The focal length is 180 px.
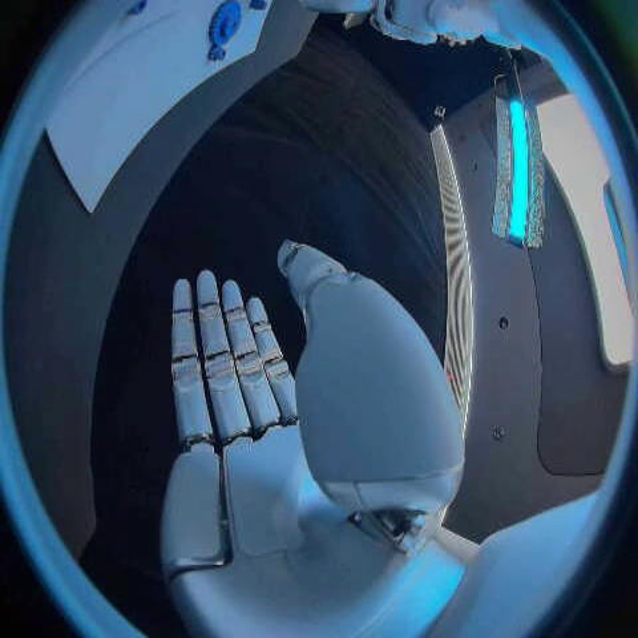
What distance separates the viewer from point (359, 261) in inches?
30.95

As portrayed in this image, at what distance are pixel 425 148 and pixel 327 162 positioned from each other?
4.658 ft

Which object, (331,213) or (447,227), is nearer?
(331,213)

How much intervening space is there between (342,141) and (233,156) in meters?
0.593

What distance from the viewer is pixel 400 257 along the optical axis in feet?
3.017

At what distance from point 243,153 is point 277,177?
16.6 centimetres

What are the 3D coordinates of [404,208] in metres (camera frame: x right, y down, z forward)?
(0.573, -0.569, 0.980)

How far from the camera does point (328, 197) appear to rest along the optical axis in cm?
73.6

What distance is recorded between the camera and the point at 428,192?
116.9cm

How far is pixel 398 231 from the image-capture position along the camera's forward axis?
925 mm

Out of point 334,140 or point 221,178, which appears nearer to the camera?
point 221,178

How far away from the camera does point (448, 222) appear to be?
1.225m

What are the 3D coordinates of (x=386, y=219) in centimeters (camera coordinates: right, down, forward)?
(39.2, -43.8, 88.6)

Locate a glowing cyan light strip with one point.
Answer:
[519,152]

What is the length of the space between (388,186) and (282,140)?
0.656 m

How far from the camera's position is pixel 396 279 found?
0.892m

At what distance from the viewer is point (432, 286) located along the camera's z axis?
1.058 m

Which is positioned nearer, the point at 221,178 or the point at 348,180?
the point at 221,178
